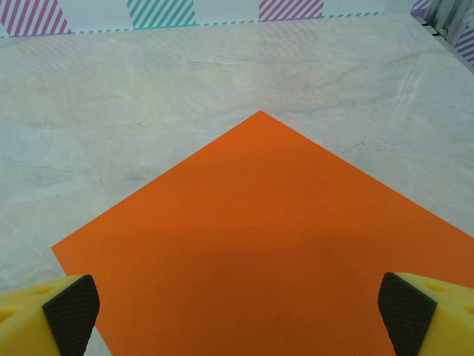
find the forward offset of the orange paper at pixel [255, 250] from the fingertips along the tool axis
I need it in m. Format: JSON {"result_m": 0.071}
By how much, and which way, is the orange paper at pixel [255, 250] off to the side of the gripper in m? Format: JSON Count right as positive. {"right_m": 0.012}
